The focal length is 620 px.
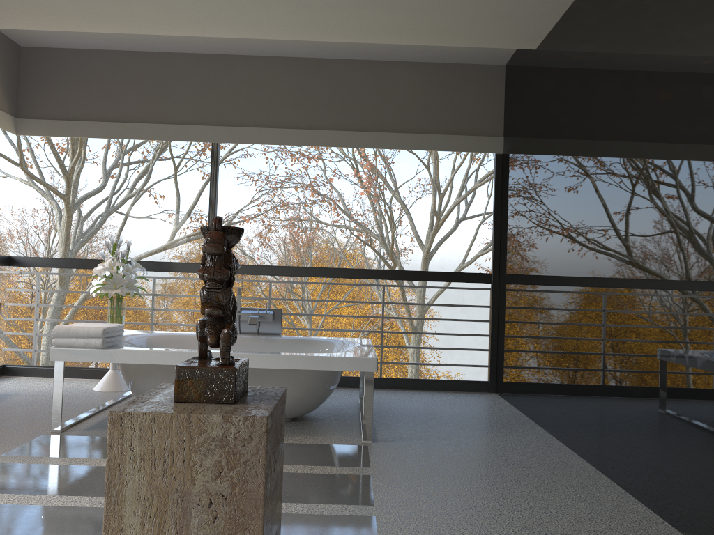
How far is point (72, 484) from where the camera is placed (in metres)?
2.77

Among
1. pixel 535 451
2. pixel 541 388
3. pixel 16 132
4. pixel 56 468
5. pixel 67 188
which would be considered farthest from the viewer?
pixel 67 188

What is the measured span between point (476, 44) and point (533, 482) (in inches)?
125

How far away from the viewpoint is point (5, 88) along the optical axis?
17.7 ft

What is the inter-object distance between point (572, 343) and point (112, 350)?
275 cm

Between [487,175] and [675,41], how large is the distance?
16461 mm

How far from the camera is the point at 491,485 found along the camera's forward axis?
296 centimetres

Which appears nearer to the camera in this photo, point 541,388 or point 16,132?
point 541,388

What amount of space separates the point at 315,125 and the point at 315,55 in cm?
63

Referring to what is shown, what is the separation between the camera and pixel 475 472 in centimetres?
316

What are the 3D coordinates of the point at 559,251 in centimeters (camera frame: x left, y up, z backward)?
(-132, 7, -402)

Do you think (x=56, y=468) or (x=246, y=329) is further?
(x=246, y=329)

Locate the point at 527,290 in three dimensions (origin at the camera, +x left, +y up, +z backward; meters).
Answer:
(-1.30, -0.22, -4.71)

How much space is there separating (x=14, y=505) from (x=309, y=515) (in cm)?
119

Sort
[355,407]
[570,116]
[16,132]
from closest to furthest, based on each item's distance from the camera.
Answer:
[570,116] < [355,407] < [16,132]

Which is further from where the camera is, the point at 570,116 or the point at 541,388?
the point at 541,388

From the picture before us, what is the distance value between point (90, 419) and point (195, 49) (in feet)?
10.9

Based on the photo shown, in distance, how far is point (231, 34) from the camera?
465cm

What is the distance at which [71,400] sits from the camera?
182 inches

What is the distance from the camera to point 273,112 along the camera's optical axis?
5.64m

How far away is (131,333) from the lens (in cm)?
472

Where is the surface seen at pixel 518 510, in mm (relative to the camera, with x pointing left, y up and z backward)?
(-689, -1066, -2639)

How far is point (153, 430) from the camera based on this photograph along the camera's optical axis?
3.68 feet
